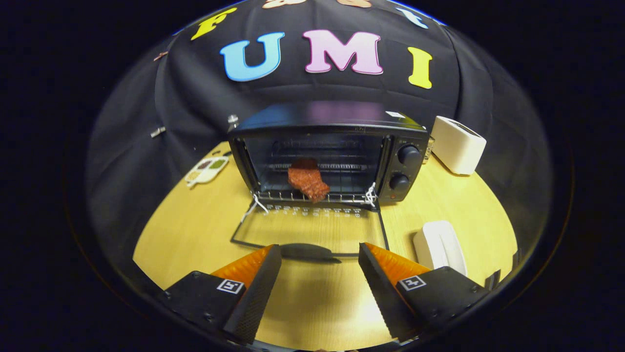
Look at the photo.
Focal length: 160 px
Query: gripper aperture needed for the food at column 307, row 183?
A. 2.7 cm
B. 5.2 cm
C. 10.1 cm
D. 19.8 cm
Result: B. 5.2 cm
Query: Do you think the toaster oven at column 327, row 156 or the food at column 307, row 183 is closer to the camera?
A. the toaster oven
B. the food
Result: B. the food
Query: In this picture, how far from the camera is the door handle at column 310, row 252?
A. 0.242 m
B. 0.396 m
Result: A. 0.242 m
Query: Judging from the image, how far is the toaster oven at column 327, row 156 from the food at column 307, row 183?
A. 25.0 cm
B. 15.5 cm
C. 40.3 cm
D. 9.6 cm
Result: B. 15.5 cm
